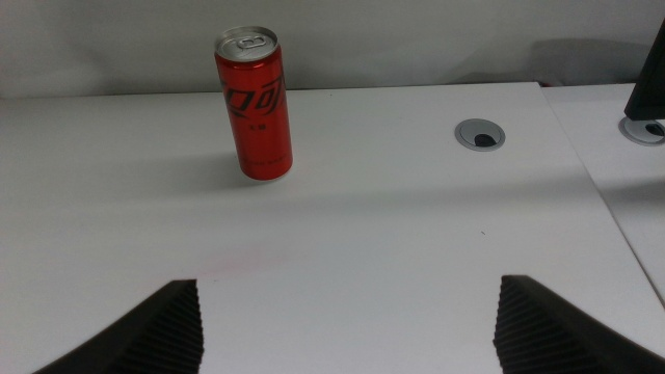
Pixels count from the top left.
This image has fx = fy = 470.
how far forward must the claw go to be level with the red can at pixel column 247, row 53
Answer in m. Estimated 0.306 m.
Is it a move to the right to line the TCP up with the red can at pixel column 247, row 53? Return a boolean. false
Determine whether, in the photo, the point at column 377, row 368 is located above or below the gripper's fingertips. The point at column 377, row 368 appears below the gripper's fingertips in the photo.
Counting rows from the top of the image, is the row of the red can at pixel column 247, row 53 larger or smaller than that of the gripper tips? The row number is smaller for the red can at pixel column 247, row 53.
